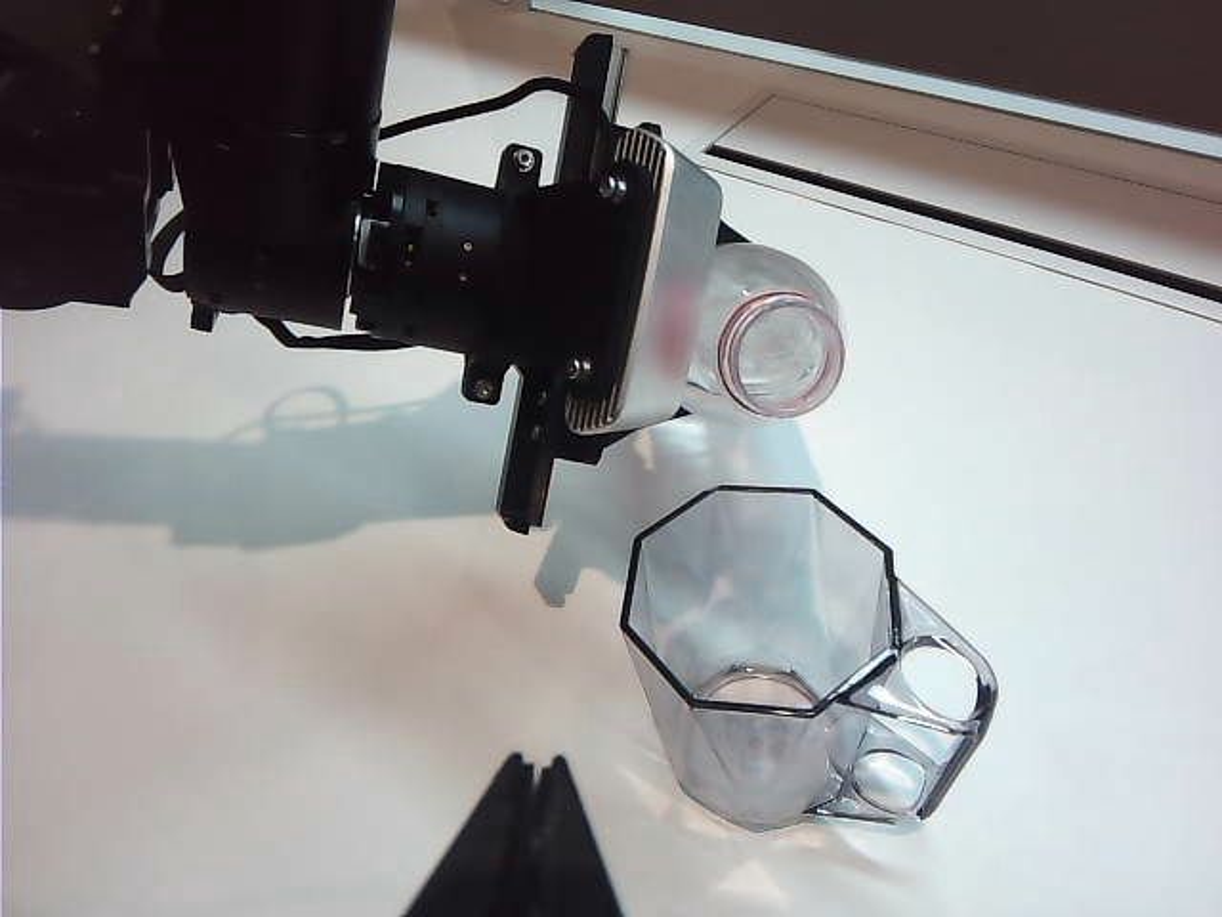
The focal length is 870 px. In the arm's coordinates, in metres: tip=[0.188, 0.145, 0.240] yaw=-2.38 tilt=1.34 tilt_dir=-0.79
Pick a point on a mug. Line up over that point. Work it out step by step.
Mug: pixel (783, 669)
Where the gripper would land: below the picture
Offset right in the picture ≈ 0.054 m
Offset up in the picture ≈ 0.145 m
Picture right, in the arm's axes = (cos(yaw), sin(yaw)) = (cos(-2.38), sin(-2.38)) = (-0.724, -0.690)
Picture up, in the arm's axes = (-sin(yaw), cos(yaw)) = (0.690, -0.724)
Move = offset right × picture right + offset up × picture up = 0.054 × (-0.724, -0.690) + 0.145 × (0.690, -0.724) = (0.061, -0.142) m
Target = tip + move = (0.188, 0.145) + (0.061, -0.142) = (0.249, 0.003) m
Length of the move = √(0.061² + (-0.142)²) = 0.155 m
Already lined up (within 0.02 m)? 0.155 ≥ 0.02, so no
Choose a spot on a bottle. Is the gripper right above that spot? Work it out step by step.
Bottle: pixel (770, 344)
Where the gripper would land: below the picture
Offset right in the picture ≈ 0.043 m
Offset up in the picture ≈ 0.154 m
Picture right, in the arm's axes = (cos(yaw), sin(yaw)) = (cos(-2.38), sin(-2.38)) = (-0.724, -0.690)
Picture up, in the arm's axes = (-sin(yaw), cos(yaw)) = (0.690, -0.724)
Move = offset right × picture right + offset up × picture up = 0.043 × (-0.724, -0.690) + 0.154 × (0.690, -0.724) = (0.075, -0.141) m
Target = tip + move = (0.188, 0.145) + (0.075, -0.141) = (0.263, 0.004) m
Length of the move = √(0.075² + (-0.141)²) = 0.160 m
Lined up (within 0.02 m)? 0.160 ≥ 0.02, so no
